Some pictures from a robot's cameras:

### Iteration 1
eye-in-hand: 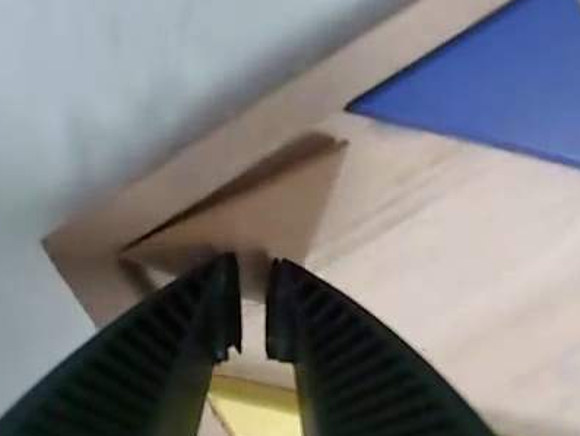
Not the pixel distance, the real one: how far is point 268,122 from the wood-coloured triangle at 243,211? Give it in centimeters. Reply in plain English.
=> It comes to 1.8 cm.
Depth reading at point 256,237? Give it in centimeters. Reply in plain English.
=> Its depth is about 13.0 cm.

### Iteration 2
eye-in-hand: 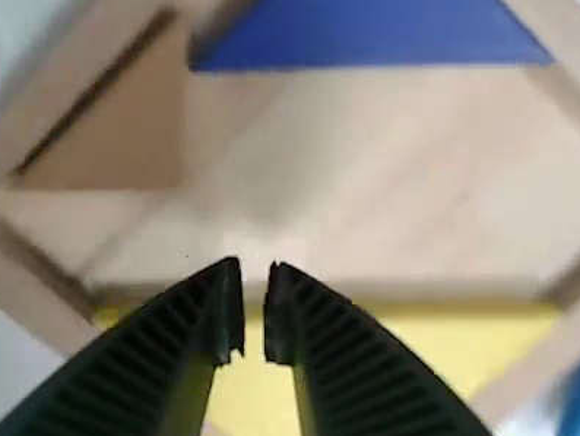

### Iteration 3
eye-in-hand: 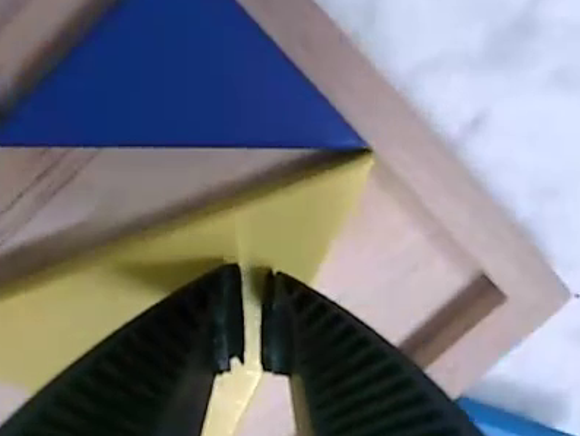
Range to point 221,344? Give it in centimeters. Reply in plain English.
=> Its depth is about 11.6 cm.
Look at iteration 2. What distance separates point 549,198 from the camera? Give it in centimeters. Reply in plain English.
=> Close to 13.8 cm.
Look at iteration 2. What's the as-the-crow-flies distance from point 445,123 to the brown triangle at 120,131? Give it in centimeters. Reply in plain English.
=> About 6.4 cm apart.
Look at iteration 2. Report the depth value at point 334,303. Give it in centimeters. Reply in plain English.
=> Roughly 11.2 cm.
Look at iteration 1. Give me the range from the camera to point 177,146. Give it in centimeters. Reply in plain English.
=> It's 12.6 cm away.
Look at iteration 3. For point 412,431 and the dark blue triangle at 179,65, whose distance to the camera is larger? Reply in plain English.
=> The dark blue triangle at 179,65 is deeper.
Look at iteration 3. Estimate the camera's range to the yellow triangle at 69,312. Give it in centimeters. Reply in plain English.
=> Maybe 12.7 cm.
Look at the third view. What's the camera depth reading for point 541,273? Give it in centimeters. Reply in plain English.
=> Its depth is about 13.1 cm.
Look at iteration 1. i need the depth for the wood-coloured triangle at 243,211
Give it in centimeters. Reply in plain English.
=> It's roughly 12.8 cm from the lens.
